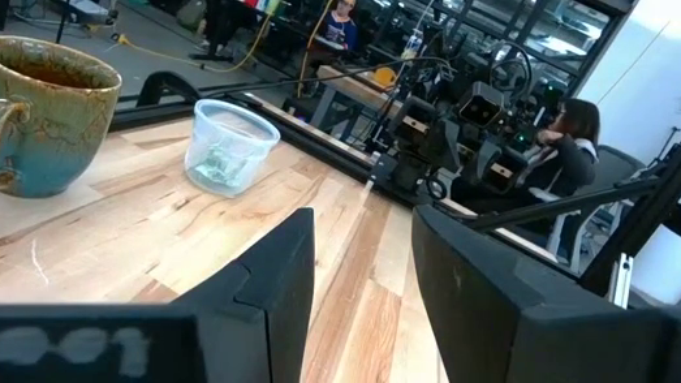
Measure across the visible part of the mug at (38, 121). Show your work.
Real size ≈ 13.6 cm
Endpoints: (23, 195), (54, 45)
Size in pixels = √((54 − 23)² + (195 − 45)²) = 153 px
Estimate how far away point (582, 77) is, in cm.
400.7
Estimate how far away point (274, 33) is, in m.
4.404
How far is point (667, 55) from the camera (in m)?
3.501
